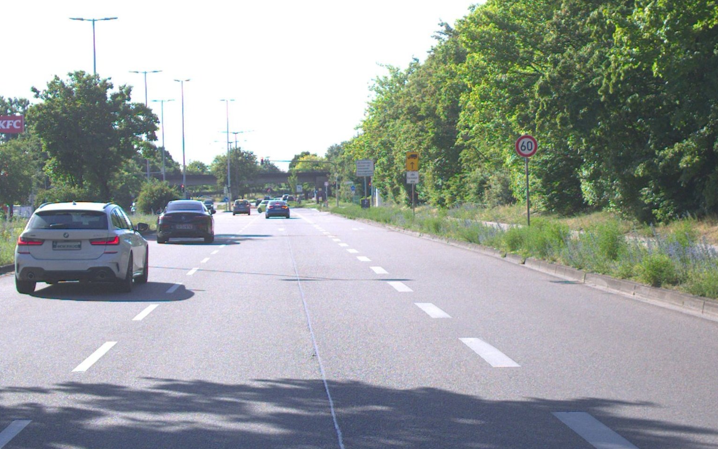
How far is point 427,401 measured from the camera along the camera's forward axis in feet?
39.7

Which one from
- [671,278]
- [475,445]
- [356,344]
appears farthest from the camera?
[671,278]

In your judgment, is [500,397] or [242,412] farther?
[500,397]

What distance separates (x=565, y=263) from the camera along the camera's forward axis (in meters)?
32.7

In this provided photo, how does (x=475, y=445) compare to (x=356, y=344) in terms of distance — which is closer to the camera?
(x=475, y=445)

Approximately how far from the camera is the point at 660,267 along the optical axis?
2408 centimetres

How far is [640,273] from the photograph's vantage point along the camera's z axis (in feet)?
86.7

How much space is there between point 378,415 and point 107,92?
56241 millimetres

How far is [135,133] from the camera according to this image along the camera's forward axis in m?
66.0

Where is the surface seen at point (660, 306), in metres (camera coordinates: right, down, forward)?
(4.18, 1.12, 22.34)

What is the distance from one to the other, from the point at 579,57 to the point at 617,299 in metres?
23.4

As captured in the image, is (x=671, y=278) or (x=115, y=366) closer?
(x=115, y=366)

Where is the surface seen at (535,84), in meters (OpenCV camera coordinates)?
(5.54, -4.38, 50.75)

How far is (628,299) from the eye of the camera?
77.0ft

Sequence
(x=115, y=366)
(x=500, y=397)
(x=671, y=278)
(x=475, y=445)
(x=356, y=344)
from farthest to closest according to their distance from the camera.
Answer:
(x=671, y=278)
(x=356, y=344)
(x=115, y=366)
(x=500, y=397)
(x=475, y=445)

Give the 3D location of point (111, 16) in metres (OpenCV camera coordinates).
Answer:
(-11.95, -9.96, 77.78)

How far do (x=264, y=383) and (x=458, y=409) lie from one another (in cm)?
225

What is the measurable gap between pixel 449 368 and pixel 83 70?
176 ft

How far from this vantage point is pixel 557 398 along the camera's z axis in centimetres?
1223

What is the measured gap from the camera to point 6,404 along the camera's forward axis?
11.9 m

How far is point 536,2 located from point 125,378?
43.0 meters

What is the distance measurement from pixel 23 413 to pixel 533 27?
133ft

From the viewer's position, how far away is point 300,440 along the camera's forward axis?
10.1 m
